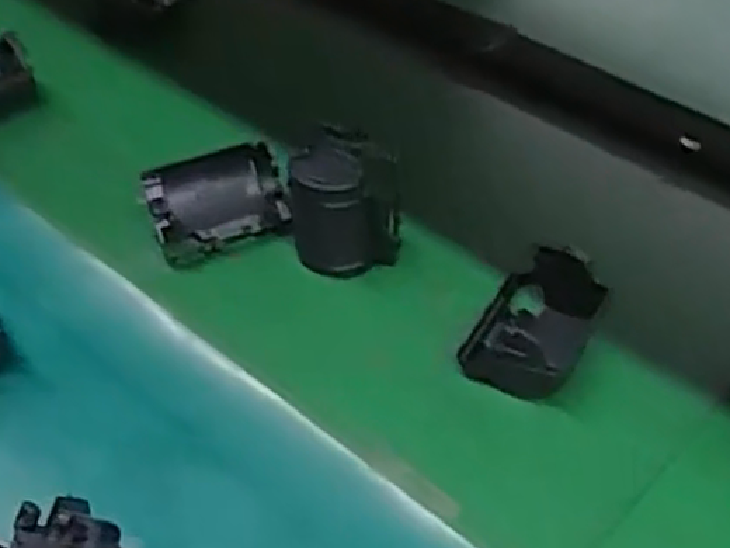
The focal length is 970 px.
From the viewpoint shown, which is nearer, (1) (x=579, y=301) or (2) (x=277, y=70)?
(1) (x=579, y=301)

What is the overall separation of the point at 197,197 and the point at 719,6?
445 millimetres

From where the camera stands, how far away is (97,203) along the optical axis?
0.564 meters

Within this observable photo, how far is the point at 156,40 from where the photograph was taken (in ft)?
2.334

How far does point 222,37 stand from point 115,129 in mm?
164

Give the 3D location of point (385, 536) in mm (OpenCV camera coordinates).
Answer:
(8, 101, 376)

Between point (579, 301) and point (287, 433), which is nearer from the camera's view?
point (287, 433)

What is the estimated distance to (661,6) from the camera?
751 millimetres

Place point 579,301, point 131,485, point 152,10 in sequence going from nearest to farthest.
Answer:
1. point 131,485
2. point 579,301
3. point 152,10

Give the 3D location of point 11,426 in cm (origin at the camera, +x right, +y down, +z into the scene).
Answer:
(-15.4, 6.7, 43.2)

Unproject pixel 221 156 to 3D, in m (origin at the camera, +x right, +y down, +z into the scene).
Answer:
(-0.079, -0.065, 0.541)

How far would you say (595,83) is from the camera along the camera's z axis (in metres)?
0.648

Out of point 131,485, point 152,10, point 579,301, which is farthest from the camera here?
point 152,10

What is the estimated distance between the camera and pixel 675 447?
42.6 centimetres

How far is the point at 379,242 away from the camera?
0.508m

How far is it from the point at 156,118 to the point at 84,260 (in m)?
0.153

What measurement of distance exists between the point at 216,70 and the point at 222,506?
0.388 meters

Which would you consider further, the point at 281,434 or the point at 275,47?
the point at 275,47

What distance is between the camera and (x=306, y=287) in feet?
1.869

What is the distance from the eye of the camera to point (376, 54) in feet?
2.319

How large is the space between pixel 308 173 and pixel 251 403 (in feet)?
0.383

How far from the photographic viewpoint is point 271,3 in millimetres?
755

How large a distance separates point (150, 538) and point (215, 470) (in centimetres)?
3.7
